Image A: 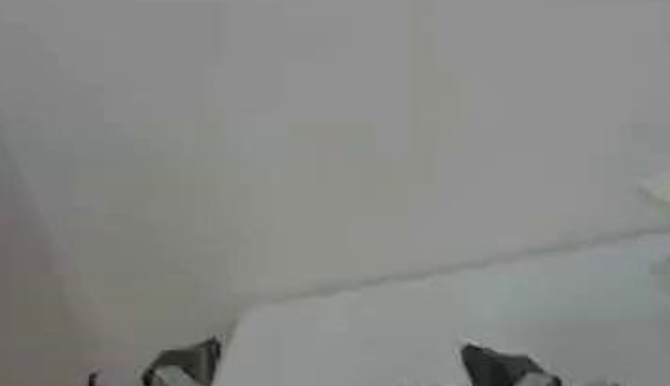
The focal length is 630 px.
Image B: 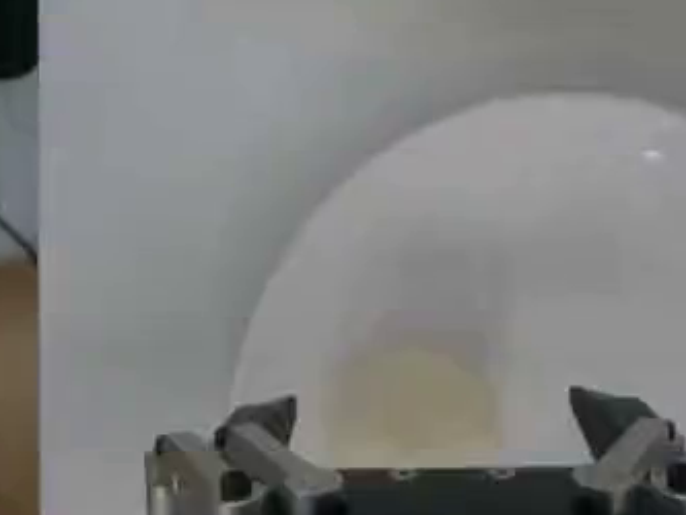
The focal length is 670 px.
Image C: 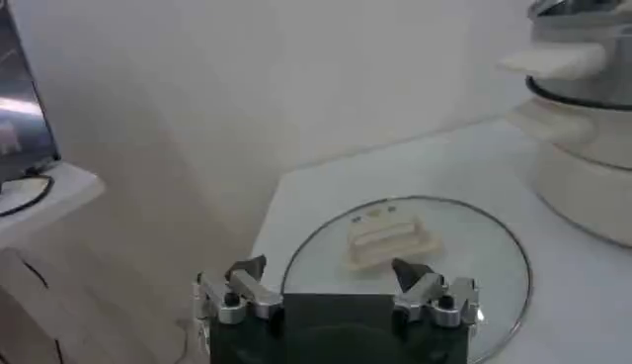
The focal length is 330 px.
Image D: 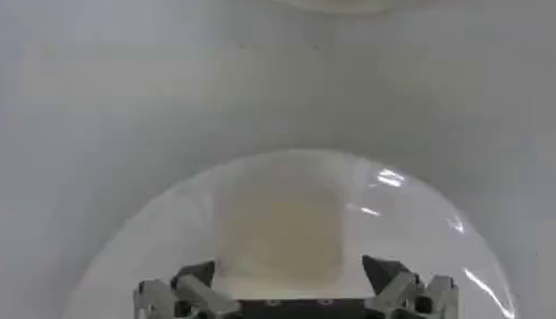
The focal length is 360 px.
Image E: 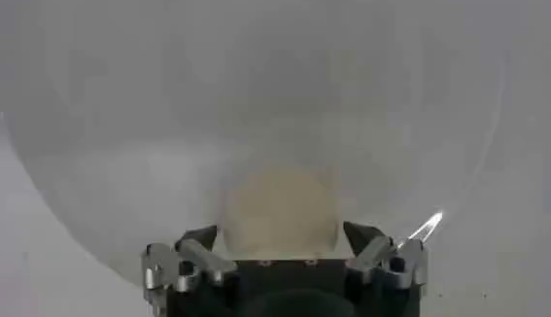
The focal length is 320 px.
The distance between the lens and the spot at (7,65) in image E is 6.7 inches.
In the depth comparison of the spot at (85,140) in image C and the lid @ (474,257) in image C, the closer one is the lid @ (474,257) in image C.
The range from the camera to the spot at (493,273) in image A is 27.2 inches.
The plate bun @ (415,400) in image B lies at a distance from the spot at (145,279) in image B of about 5.6 inches.
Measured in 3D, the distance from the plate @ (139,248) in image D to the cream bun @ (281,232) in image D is 3.5 inches.
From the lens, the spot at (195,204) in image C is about 33.2 inches away.
